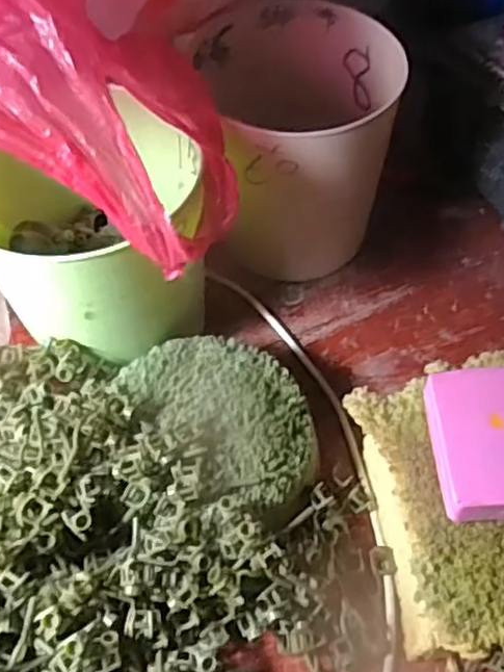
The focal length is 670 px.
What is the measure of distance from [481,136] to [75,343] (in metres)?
0.28

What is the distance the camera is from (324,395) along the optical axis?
1.213 ft

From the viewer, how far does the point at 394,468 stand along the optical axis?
0.982ft

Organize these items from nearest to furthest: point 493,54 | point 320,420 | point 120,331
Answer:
1. point 120,331
2. point 320,420
3. point 493,54

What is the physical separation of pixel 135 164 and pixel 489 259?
0.25 meters

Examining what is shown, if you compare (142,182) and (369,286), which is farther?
(369,286)

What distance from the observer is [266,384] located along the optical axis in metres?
0.33

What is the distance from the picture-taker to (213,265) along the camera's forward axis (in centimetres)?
42.2

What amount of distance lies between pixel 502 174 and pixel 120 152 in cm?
26.3

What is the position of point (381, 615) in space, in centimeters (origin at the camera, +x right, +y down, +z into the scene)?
(5.9, 12.6, 29.8)

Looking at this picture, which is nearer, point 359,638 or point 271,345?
point 359,638

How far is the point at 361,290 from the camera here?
0.41 metres

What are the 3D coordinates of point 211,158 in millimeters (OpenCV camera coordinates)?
(-18, -80, 308)

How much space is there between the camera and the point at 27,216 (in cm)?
35.0

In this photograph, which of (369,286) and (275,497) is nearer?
(275,497)

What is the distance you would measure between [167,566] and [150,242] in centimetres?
13.3

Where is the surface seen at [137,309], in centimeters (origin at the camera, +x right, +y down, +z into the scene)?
(-5.4, -1.2, 32.3)

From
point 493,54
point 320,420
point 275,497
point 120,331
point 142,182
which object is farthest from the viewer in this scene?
point 493,54

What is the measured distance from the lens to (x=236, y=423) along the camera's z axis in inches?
12.29

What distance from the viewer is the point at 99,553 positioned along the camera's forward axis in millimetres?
291

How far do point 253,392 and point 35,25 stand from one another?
0.577 feet

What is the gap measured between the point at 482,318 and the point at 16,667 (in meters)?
0.30

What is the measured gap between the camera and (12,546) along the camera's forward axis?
0.26m
